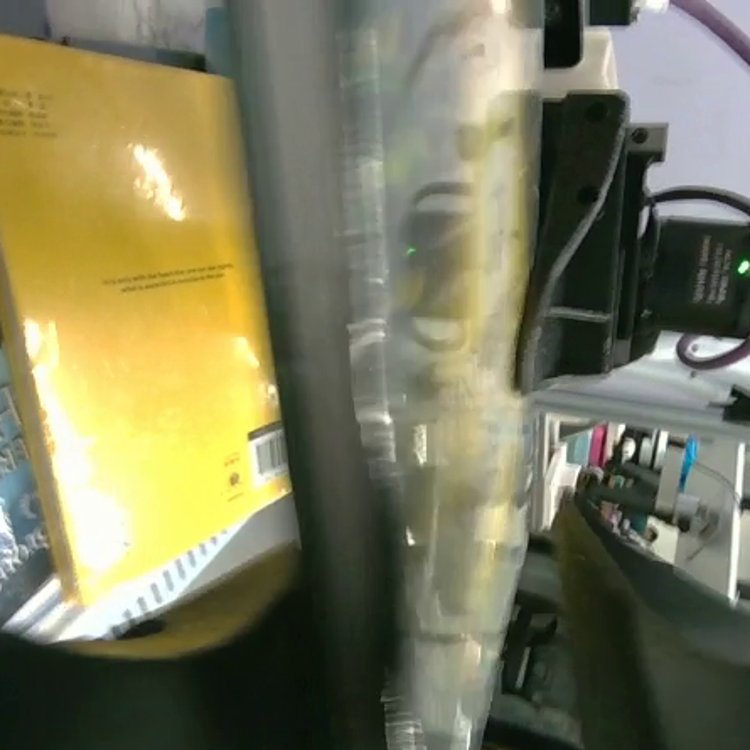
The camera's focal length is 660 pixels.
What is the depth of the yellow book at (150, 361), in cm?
28.2
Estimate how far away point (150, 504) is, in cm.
29.8
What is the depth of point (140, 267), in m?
0.279
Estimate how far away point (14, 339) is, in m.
0.241
